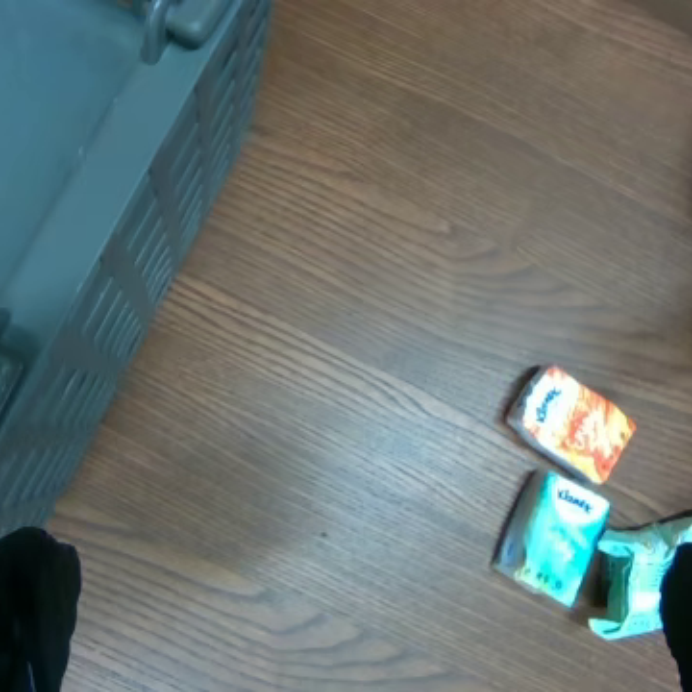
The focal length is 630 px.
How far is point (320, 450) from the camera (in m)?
0.421
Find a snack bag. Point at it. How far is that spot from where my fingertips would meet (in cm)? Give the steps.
Where the fingertips would meet: pixel (360, 569), depth: about 9.5 cm
Snack bag: pixel (569, 423), depth: about 42.2 cm
Ahead = object depth - fingertip depth = 42.2 - 9.5 = 32.7 cm
Right of the fingertips: about 13.8 cm
Down from the fingertips: about 1.7 cm
Straight-line distance = sqrt(ahead^2 + right^2 + down^2) = sqrt(32.7^2 + 13.8^2 + 1.7^2) = 35.5 cm
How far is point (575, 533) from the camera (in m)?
0.411
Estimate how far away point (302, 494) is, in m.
0.415
